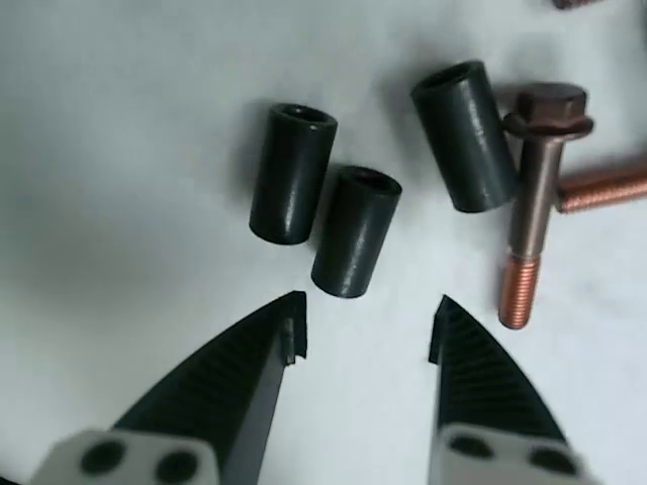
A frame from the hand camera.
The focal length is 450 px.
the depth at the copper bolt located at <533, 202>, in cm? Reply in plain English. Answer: The distance between the lens and the copper bolt located at <533, 202> is 12 cm.
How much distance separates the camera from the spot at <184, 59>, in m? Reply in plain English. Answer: From where the picture was taken, the spot at <184, 59> is about 0.12 m away.
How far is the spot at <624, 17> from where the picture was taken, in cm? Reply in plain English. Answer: In this image, the depth of the spot at <624, 17> is roughly 11 cm.
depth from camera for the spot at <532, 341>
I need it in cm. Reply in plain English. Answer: From the viewpoint of this photo, the spot at <532, 341> is 15 cm away.
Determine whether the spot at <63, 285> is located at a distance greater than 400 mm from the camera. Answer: No.
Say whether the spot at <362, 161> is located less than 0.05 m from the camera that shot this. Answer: No.
